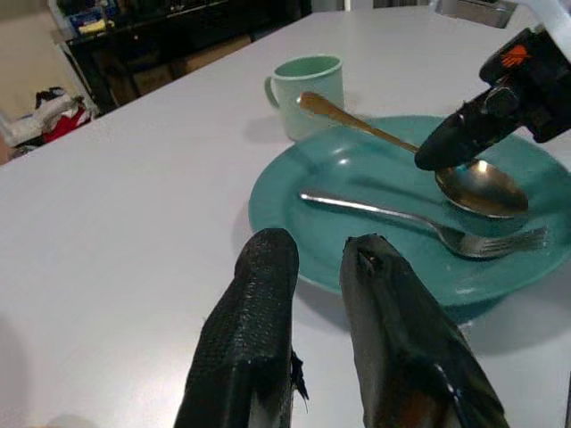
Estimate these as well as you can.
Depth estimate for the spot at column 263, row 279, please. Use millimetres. Approximately 73 mm
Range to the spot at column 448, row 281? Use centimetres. Approximately 22.5 cm
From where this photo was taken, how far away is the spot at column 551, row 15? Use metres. Approximately 0.175 m
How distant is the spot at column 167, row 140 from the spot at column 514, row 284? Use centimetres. Approximately 43.7 cm
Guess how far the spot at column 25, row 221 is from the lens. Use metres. Approximately 0.396 m
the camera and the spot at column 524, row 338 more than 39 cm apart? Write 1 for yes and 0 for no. 0
